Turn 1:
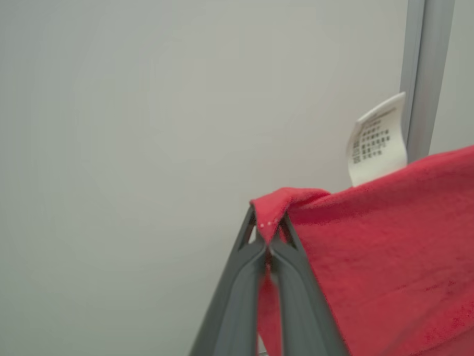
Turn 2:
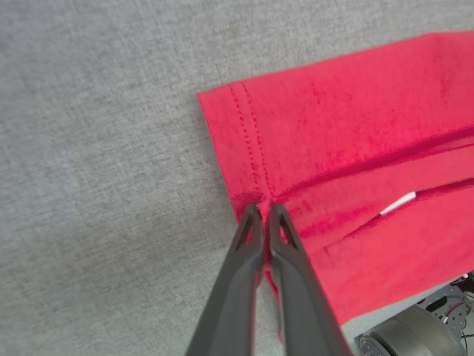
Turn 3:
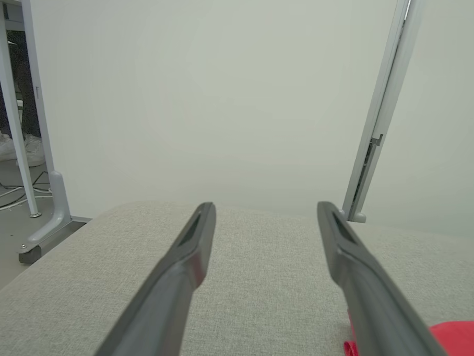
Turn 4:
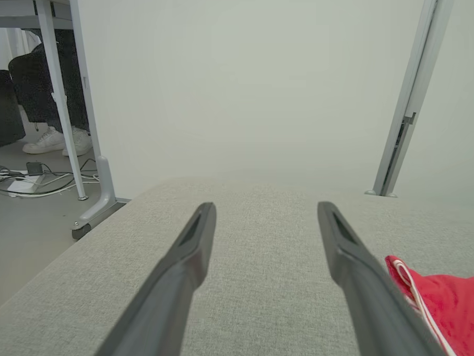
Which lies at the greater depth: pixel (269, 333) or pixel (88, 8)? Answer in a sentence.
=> Comparing pixel (88, 8) and pixel (269, 333), the more distant object is pixel (88, 8).
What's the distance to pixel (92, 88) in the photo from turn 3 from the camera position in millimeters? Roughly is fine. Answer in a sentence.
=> The camera is separated from pixel (92, 88) in the photo from turn 3 by 779 millimetres.
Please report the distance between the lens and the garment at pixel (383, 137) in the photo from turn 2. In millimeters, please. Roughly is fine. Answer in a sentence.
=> The garment at pixel (383, 137) in the photo from turn 2 appears at a camera distance of 116 millimetres.
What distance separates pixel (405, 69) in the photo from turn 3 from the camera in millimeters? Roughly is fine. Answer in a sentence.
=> The z-distance from the camera to pixel (405, 69) in the photo from turn 3 is 641 millimetres.
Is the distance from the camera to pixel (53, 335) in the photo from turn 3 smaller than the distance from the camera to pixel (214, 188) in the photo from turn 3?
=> Yes.
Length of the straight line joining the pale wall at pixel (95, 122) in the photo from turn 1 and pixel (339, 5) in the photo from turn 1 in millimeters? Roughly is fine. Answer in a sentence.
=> The direct distance between the pale wall at pixel (95, 122) in the photo from turn 1 and pixel (339, 5) in the photo from turn 1 works out to 305 millimetres.
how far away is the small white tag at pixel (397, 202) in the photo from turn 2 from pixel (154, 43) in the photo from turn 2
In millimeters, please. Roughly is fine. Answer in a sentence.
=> Measured in 3D, the distance from pixel (154, 43) in the photo from turn 2 to the small white tag at pixel (397, 202) in the photo from turn 2 is 130 millimetres.
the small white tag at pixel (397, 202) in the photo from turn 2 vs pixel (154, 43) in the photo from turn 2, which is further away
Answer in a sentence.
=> Between the small white tag at pixel (397, 202) in the photo from turn 2 and pixel (154, 43) in the photo from turn 2, the more distant from the lens is the small white tag at pixel (397, 202) in the photo from turn 2.
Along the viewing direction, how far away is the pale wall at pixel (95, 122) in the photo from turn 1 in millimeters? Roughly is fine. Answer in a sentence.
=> The pale wall at pixel (95, 122) in the photo from turn 1 sits 310 millimetres from the camera.
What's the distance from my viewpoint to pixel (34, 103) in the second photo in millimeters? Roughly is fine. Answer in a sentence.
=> The z-distance from the camera to pixel (34, 103) in the second photo is 96 millimetres.
